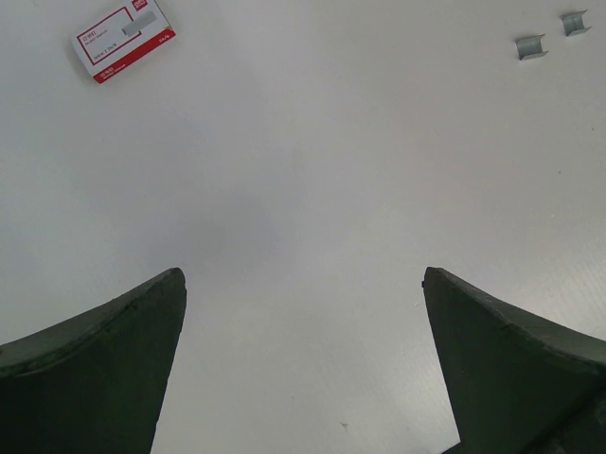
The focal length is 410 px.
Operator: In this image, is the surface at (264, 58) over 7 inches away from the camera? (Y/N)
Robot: Y
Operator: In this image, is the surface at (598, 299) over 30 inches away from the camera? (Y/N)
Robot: N
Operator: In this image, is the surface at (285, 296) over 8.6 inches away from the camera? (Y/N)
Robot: Y
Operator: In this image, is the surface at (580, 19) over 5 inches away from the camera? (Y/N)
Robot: Y
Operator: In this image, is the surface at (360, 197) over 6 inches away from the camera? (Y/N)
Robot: Y
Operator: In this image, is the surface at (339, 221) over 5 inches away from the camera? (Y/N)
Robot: Y
